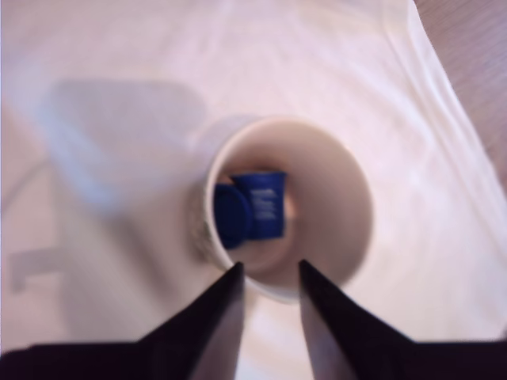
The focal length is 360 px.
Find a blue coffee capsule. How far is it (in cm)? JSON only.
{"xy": [263, 189], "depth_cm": 25.6}
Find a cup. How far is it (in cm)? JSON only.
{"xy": [328, 217], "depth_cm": 24.7}
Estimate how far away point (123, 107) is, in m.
0.258
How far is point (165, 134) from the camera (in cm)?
26.4
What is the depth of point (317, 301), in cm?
9.9
